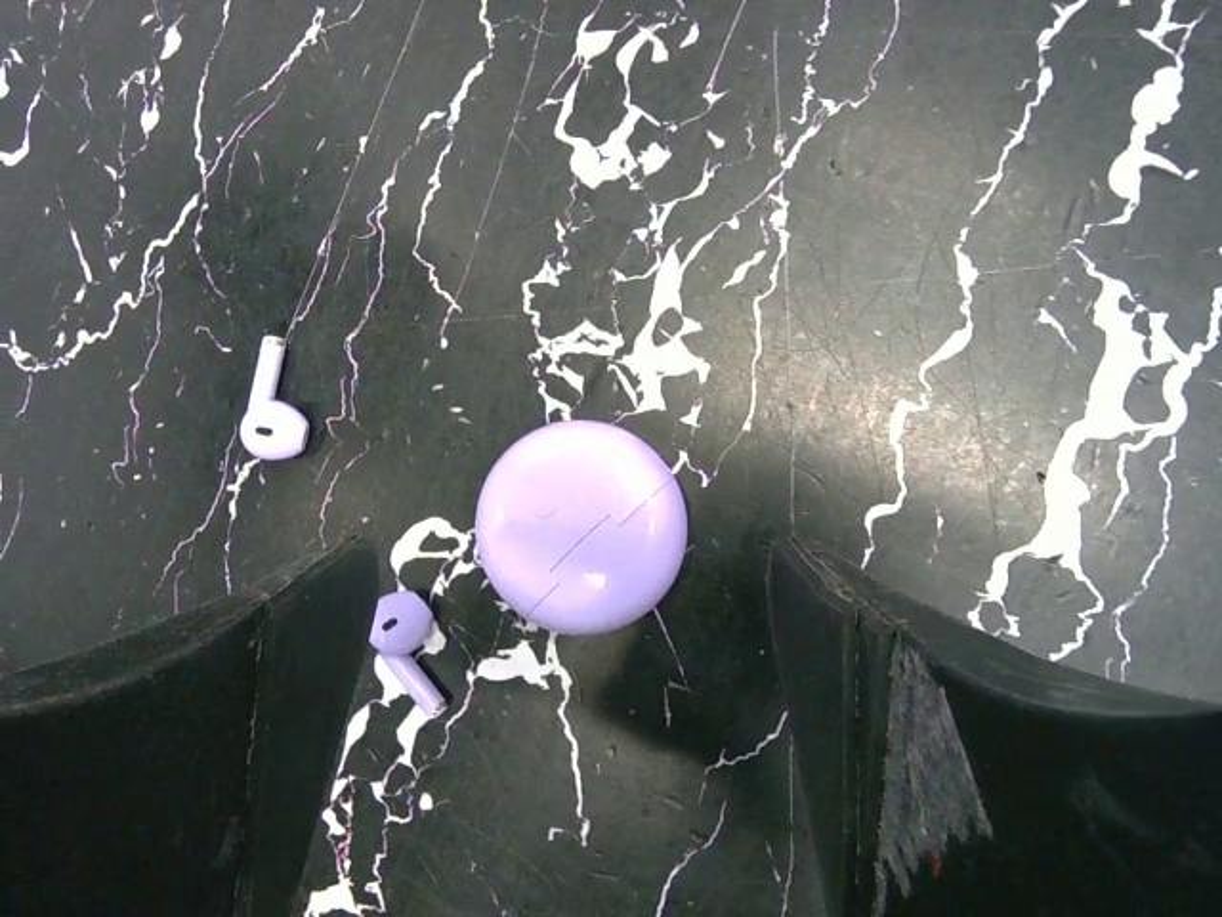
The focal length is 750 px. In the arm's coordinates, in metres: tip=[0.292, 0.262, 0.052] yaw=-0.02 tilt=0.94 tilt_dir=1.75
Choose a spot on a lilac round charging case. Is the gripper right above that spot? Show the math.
Lilac round charging case: pixel (579, 514)
Going straight down, the gripper lands at: (592, 544)
Offset right in the picture ≈ -0.003 m
Offset up in the picture ≈ 0.006 m
Picture right, in the arm's axes = (cos(yaw), sin(yaw)) = (cos(-0.02), sin(-0.02)) = (1.000, -0.020)
Picture up, in the arm's axes = (-sin(yaw), cos(yaw)) = (0.020, 1.000)
Move = offset right × picture right + offset up × picture up = -0.003 × (1.000, -0.020) + 0.006 × (0.020, 1.000) = (-0.003, 0.006) m
New position = tip + move = (0.292, 0.262) + (-0.003, 0.006) = (0.289, 0.268) m
Distance to move = √((-0.003)² + 0.006²) = 0.007 m
Lined up (within 0.02 m)? 0.007 < 0.02, so yes
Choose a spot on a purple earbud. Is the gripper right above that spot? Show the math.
Purple earbud: pixel (401, 631)
Going straight down, the gripper lands at: (592, 544)
Offset right in the picture ≈ -0.051 m
Offset up in the picture ≈ -0.023 m
Picture right, in the arm's axes = (cos(yaw), sin(yaw)) = (cos(-0.02), sin(-0.02)) = (1.000, -0.020)
Picture up, in the arm's axes = (-sin(yaw), cos(yaw)) = (0.020, 1.000)
Move = offset right × picture right + offset up × picture up = -0.051 × (1.000, -0.020) + (-0.023) × (0.020, 1.000) = (-0.051, -0.022) m
New position = tip + move = (0.292, 0.262) + (-0.051, -0.022) = (0.241, 0.240) m
Distance to move = √((-0.051)² + (-0.022)²) = 0.056 m
Lined up (within 0.02 m)? 0.056 ≥ 0.02, so no
